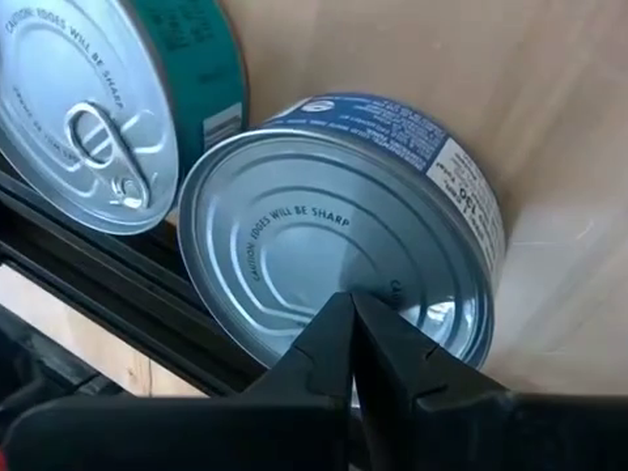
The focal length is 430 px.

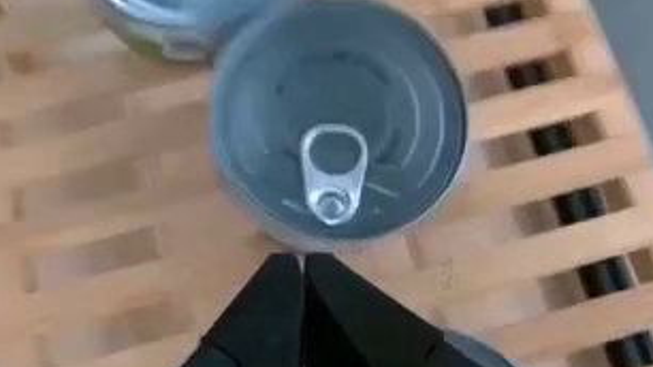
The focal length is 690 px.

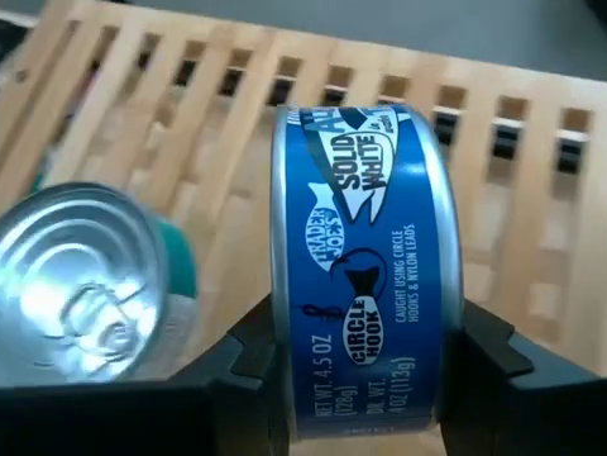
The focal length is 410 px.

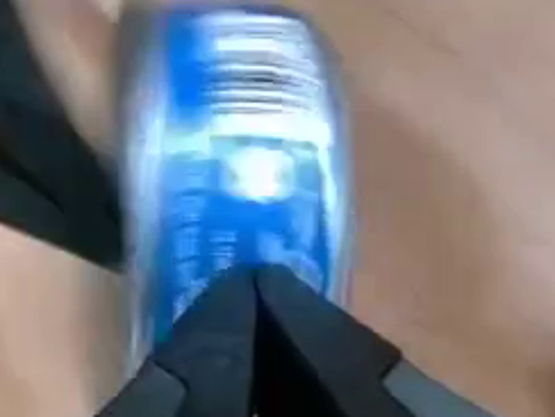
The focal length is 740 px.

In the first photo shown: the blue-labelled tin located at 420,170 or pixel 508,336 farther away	Pixel 508,336
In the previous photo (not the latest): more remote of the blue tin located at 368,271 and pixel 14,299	Pixel 14,299
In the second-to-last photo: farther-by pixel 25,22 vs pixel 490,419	40.2 cm
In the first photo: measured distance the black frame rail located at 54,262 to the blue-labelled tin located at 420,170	20.6 cm
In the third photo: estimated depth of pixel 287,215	7.5 cm
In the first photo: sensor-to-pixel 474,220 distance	9.3 cm
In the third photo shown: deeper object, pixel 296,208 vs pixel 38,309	Pixel 38,309
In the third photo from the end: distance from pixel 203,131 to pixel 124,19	4.9 cm
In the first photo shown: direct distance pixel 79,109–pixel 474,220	10.9 cm
